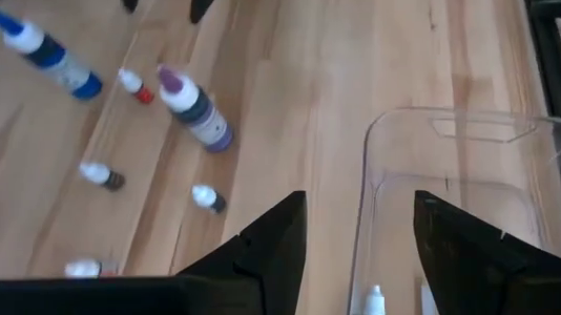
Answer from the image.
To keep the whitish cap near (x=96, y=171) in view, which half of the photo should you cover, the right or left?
right
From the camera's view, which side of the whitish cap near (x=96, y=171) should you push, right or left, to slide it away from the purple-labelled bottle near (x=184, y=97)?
right
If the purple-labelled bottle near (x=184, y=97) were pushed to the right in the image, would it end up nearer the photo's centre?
yes
